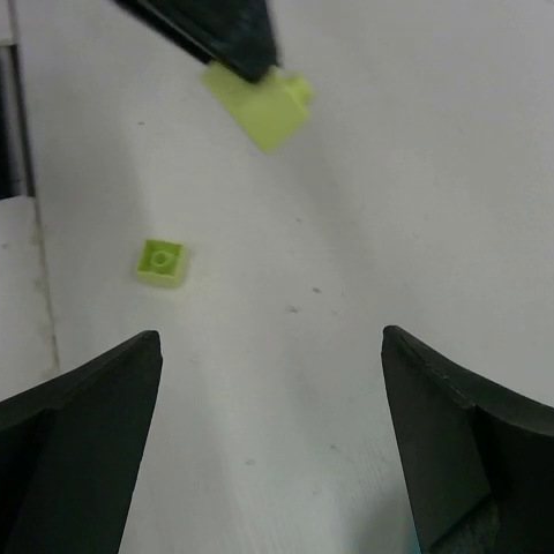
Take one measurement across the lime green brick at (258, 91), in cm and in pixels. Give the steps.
True span ≈ 2.0 cm
Edge pixels: (232, 115), (282, 72)
Span in the image = √((282 − 232)² + (115 − 72)²) = 66 px
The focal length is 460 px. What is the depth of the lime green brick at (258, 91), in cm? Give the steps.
Distance from the camera = focal length × true span ÷ span in the image = 460 × 2.0 ÷ 66 = 13.9 cm
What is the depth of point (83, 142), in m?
0.430
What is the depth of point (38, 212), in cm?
39.1
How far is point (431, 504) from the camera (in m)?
0.101
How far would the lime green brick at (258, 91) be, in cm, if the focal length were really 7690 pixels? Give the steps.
Distance from the camera = focal length × true span ÷ span in the image = 7690 × 2.0 ÷ 66 = 233.0 cm
